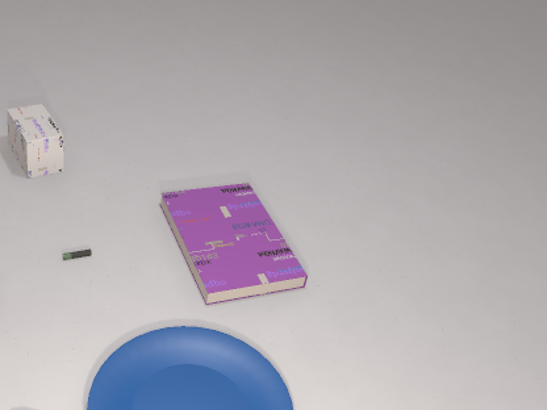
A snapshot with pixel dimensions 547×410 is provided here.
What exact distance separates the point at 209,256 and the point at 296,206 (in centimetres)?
24.9

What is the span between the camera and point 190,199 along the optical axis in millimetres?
1228

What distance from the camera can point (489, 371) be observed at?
1081 mm

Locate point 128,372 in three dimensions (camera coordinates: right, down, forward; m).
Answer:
(-0.192, 0.222, 0.938)

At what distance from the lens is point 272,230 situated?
47.35 inches

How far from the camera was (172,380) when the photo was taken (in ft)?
3.120

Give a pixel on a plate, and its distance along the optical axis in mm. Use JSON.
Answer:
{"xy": [190, 409], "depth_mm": 921}

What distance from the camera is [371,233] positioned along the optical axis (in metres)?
1.289

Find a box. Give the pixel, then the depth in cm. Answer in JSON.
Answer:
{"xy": [36, 141], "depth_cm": 119.2}

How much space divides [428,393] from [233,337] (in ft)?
0.932

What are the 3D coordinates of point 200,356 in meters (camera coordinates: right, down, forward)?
(-0.101, 0.210, 0.986)

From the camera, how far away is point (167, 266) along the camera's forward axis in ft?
3.689

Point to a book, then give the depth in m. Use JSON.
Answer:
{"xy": [230, 243], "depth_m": 1.156}

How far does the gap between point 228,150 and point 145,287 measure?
1.391 feet

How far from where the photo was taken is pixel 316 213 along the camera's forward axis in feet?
4.282

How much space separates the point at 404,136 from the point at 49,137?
30.81 inches

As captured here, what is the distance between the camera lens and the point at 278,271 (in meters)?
1.126
